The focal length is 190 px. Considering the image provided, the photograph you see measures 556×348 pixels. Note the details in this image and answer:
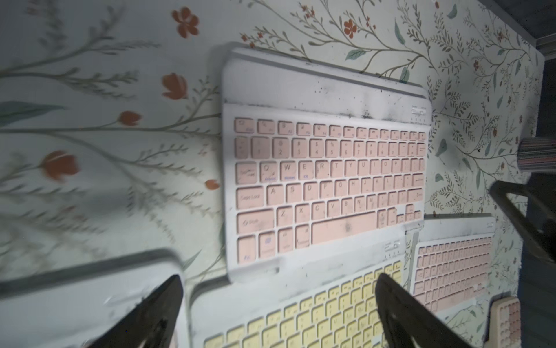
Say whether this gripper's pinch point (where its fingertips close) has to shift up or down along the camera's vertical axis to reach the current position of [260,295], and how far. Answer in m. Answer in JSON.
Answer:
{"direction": "down", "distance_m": 0.046}

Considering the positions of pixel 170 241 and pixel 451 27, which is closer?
pixel 170 241

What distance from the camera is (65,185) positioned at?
0.108 meters

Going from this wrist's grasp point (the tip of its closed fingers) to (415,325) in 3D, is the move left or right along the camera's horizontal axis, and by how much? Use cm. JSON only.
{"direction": "right", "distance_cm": 4.8}

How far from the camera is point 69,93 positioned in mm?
106

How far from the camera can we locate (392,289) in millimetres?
82

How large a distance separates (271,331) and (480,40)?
18.26 inches

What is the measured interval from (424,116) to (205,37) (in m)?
0.244

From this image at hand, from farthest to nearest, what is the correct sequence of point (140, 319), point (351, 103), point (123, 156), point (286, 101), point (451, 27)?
1. point (451, 27)
2. point (351, 103)
3. point (286, 101)
4. point (123, 156)
5. point (140, 319)

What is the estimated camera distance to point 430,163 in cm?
26.3

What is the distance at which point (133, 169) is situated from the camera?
0.121m

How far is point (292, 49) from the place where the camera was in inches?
6.39

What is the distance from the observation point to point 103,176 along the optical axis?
0.115 meters

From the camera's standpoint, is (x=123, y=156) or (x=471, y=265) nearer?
(x=123, y=156)

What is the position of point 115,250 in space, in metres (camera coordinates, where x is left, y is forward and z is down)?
(0.100, 0.120, 0.045)

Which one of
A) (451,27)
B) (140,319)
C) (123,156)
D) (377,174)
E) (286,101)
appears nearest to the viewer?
(140,319)

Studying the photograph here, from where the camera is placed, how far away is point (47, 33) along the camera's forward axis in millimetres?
101

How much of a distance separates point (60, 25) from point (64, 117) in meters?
0.045

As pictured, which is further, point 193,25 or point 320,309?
point 320,309

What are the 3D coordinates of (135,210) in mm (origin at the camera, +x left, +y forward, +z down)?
(90, 123, 22)

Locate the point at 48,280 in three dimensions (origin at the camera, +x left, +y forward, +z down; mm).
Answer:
(128, 108, 56)

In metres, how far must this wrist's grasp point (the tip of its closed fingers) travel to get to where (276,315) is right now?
0.105

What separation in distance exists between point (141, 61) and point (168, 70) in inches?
0.58

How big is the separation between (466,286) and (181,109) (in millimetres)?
489

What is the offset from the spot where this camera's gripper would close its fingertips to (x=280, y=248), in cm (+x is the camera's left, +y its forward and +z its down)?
(-0.2, 6.5, 0.7)

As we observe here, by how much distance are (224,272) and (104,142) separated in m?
0.115

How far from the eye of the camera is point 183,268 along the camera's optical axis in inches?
5.46
